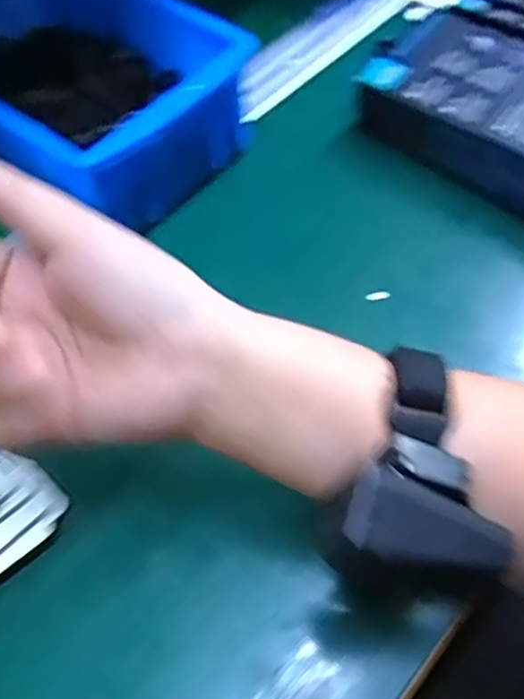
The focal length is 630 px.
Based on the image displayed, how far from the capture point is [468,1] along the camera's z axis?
526 millimetres

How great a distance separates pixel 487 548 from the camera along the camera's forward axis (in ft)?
0.656

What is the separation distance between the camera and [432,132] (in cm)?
42.4

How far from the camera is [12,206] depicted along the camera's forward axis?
0.254 meters

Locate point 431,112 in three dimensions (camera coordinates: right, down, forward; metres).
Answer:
(0.107, -0.139, 0.418)

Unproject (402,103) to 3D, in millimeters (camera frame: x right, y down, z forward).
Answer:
(91, -146, 427)

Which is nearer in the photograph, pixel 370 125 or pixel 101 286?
pixel 101 286

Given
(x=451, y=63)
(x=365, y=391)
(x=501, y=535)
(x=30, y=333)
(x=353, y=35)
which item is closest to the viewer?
(x=501, y=535)

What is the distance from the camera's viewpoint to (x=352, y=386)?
232 mm

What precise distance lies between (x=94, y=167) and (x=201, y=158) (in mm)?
79

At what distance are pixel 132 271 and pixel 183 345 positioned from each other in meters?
0.030

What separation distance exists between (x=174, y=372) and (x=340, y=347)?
0.212 feet

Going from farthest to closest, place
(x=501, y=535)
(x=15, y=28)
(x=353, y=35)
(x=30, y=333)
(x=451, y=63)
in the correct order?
1. (x=353, y=35)
2. (x=15, y=28)
3. (x=451, y=63)
4. (x=30, y=333)
5. (x=501, y=535)

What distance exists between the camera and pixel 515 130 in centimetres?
40.4

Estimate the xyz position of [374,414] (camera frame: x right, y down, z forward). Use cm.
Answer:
(4.2, 2.5, 23.0)

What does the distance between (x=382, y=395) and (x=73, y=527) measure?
16.4 centimetres

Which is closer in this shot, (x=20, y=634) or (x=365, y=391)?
(x=365, y=391)

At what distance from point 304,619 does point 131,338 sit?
143 millimetres

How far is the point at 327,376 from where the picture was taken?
0.762ft

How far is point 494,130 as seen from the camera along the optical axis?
406 mm

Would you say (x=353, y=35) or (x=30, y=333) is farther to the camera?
(x=353, y=35)

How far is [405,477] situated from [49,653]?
18.4 cm

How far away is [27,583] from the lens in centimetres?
28.5
